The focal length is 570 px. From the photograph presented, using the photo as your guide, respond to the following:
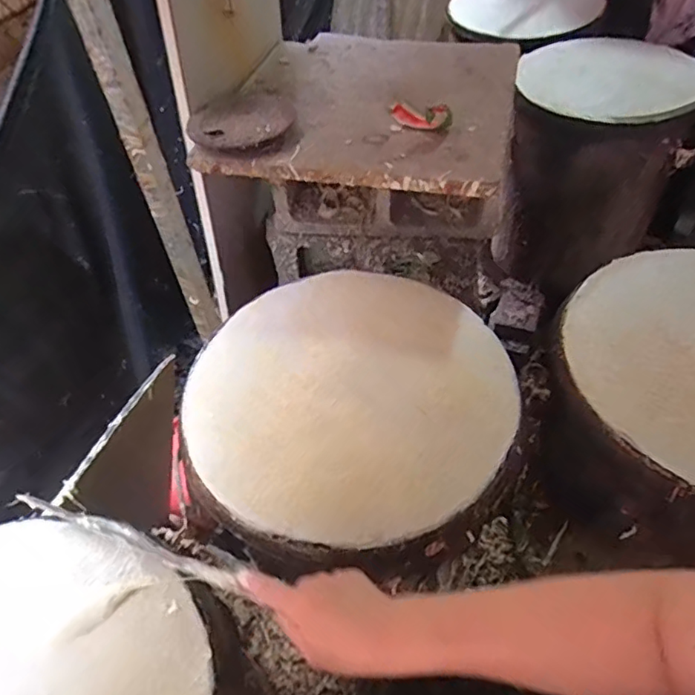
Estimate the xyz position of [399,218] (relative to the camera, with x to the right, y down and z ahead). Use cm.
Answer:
(8.9, -21.9, 96.6)

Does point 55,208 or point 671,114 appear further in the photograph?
point 55,208

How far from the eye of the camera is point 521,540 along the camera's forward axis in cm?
96.7

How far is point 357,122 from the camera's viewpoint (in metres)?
0.814

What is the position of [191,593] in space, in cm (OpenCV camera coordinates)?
(-14.4, 22.7, 52.4)

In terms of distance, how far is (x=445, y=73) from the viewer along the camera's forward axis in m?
0.923

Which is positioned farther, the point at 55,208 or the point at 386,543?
the point at 55,208

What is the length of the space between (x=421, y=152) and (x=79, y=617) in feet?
2.127

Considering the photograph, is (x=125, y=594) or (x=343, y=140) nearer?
(x=125, y=594)

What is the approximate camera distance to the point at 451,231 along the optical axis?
0.960 m

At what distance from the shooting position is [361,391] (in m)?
0.633

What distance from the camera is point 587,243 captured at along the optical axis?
1326 mm

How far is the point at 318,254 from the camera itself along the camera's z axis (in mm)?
1145

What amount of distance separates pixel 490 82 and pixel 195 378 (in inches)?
24.45

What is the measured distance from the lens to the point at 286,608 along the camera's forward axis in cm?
46.1

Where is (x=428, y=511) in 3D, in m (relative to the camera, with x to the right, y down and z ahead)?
(0.079, 0.161, 0.554)

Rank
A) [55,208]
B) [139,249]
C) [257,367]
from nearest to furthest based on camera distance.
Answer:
[257,367] → [55,208] → [139,249]

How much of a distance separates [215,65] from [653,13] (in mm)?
1353

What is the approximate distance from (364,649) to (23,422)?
48.29 inches

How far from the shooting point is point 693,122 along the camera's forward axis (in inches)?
44.47

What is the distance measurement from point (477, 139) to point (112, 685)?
732 millimetres

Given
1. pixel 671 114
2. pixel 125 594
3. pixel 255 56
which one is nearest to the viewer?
pixel 125 594

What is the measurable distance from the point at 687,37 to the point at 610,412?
1345 mm
